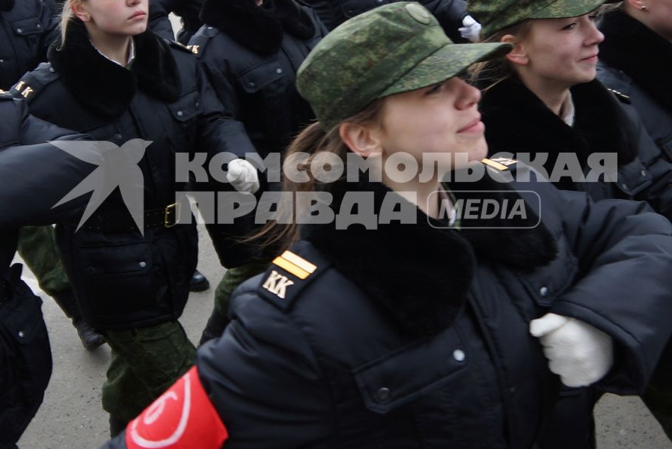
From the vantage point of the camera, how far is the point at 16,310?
10.3 ft

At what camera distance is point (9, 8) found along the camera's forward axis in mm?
5813

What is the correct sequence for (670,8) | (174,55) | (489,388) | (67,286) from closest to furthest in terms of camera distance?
(489,388) < (670,8) < (174,55) < (67,286)

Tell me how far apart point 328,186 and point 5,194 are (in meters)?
1.20

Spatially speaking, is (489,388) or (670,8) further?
(670,8)

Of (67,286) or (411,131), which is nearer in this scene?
(411,131)

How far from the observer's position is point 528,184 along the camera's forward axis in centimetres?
222

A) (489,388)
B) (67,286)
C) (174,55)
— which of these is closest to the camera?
(489,388)

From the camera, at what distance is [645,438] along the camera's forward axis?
4.20 meters

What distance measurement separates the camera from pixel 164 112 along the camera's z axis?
3.82m

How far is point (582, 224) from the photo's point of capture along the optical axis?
225 cm

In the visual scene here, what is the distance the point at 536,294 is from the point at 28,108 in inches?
90.0

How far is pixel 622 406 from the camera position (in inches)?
176

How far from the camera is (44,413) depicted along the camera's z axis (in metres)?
4.70

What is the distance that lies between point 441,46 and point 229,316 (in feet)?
2.25

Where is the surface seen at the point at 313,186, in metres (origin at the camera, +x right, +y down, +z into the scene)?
(-0.05, -0.08, 2.05)

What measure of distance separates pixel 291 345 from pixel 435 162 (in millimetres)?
477

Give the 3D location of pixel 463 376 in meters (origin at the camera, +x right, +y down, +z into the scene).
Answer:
(0.24, 0.29, 1.89)

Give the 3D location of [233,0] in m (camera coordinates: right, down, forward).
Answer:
(-0.47, -1.01, 4.44)

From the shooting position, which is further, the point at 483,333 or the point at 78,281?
the point at 78,281

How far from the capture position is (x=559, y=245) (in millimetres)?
2125

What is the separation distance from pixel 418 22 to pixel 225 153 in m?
1.86

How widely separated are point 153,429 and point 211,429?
10 cm
